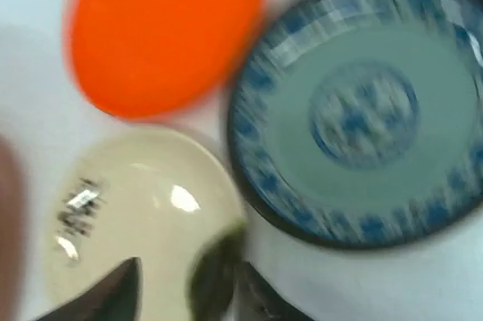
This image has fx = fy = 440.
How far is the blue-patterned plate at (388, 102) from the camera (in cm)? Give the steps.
Physical span ≈ 14.4 cm
Opposite edges: (286, 11), (478, 203)
Apparent span = √((478 - 286)² + (203 - 11)²) = 272 px
Distance from the camera = focal length × physical span / apparent span = 440 × 14.4 / 272 = 23.3 cm
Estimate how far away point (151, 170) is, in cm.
28.3
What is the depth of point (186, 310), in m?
0.262
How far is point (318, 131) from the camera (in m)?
0.238
